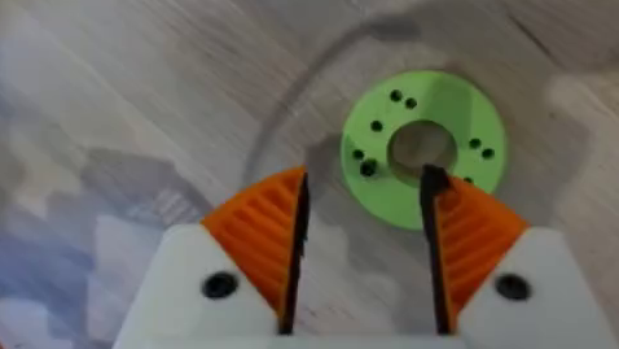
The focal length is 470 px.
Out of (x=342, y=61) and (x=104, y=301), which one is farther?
(x=104, y=301)

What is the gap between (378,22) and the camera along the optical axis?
0.253m

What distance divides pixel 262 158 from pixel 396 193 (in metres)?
0.085

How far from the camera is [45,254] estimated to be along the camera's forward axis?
0.344 metres

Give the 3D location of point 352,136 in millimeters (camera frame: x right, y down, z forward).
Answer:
(24, -20, 253)

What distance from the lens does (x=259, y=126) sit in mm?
284

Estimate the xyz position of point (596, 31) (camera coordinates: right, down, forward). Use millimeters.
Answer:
(147, -73, 228)

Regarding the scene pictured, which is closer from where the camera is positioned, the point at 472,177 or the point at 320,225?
the point at 472,177

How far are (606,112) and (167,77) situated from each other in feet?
0.815

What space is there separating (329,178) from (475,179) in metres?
0.085

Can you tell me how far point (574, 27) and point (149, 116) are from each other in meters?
0.246

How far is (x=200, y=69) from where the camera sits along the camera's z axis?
0.932ft

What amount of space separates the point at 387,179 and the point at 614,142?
0.124m

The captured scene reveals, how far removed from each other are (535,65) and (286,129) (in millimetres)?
142

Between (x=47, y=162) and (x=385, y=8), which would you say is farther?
(x=47, y=162)

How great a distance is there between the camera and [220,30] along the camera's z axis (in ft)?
0.903

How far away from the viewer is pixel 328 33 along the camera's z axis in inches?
10.28

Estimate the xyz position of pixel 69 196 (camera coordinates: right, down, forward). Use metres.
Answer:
(-0.156, 0.014, 0.327)

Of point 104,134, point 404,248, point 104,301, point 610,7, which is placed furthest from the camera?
point 104,301

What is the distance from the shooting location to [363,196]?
260 mm

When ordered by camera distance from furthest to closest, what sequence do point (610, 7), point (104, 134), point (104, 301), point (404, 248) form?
1. point (104, 301)
2. point (104, 134)
3. point (404, 248)
4. point (610, 7)

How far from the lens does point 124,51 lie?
293mm

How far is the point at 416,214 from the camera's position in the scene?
0.840ft
